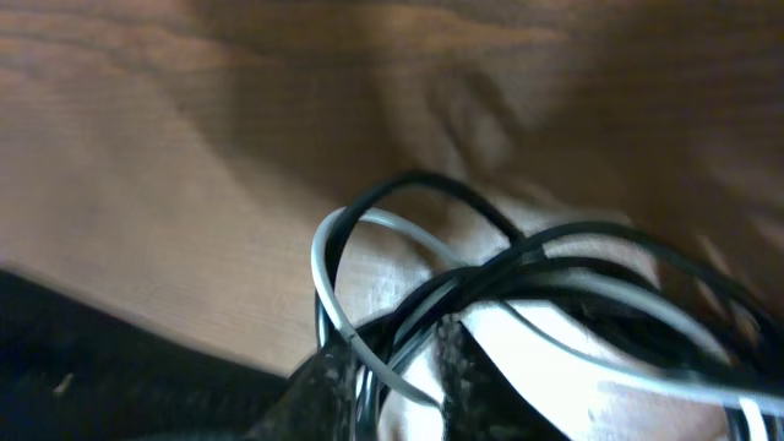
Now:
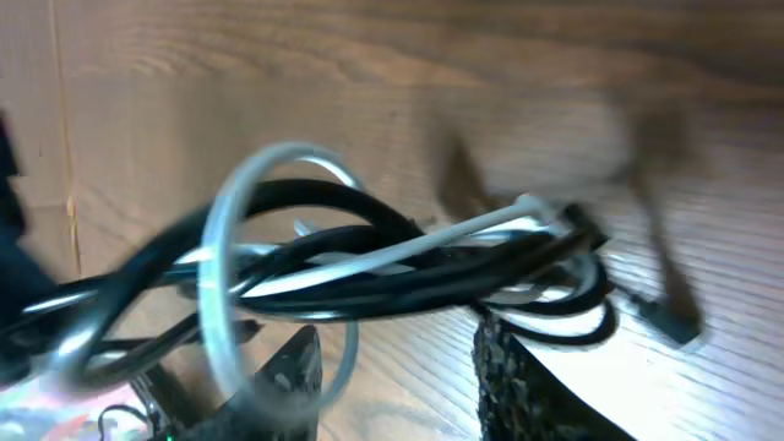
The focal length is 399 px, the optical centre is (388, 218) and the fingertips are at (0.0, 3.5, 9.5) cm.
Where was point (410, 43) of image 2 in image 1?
[181, 23]
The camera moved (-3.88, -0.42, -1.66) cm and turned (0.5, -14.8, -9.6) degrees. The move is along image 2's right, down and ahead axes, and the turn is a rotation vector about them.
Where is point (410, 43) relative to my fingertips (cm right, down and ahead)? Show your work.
Same point in image 1: (181, 23)
Lens distortion: small
Without the rotation = (181, 23) rotated by (-0.5, 14.8, 9.6) degrees = (330, 22)
Shift in x = 330 - 410 = -80 px
Pixels from centre = 330 - 388 = -58 px
Depth = (focal length * move right - pixels from centre * move ahead) / shift = (399 * (-3.88) - (-58) * (-1.66)) / (-80) = (-1548.12 - 96.28) / (-80) = -1644.4 / (-80) = 20.6 cm
Right of the camera = (x - centre x) * depth / focal length = (410 - 388) * 20.6 / 399 = 1.1 cm
Down from the camera = (y - centre y) * depth / focal length = (43 - 218) * 20.6 / 399 = -9.0 cm
Offset = (right, down, depth) - fingertips = (1.1, -9.0, 20.6) - (0.0, 3.5, 9.5) = (1.1, -12.5, 11.1) cm
Would closing now pinch that exact spot? no
